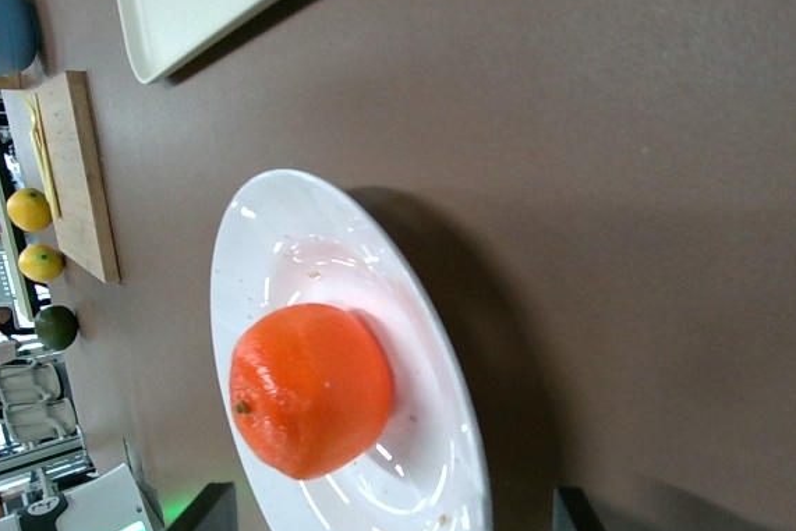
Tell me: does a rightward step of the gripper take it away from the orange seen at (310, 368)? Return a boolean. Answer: true
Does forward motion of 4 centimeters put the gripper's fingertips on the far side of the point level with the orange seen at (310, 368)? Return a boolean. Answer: false
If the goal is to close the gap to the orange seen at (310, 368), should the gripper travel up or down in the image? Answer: up
